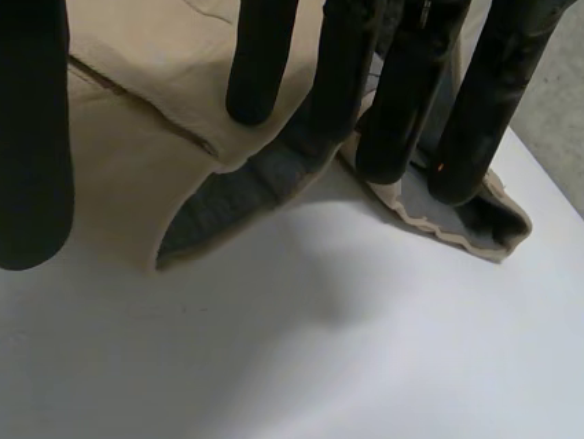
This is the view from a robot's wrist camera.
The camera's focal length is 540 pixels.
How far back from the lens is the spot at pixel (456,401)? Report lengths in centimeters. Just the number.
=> 19.4
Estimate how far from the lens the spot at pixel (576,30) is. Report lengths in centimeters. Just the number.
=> 55.7
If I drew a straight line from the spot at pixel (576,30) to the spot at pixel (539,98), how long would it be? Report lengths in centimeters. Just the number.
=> 7.1
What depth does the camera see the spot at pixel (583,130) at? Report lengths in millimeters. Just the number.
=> 556
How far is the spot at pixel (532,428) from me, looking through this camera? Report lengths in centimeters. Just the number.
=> 21.1
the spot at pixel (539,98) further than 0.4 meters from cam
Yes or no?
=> yes
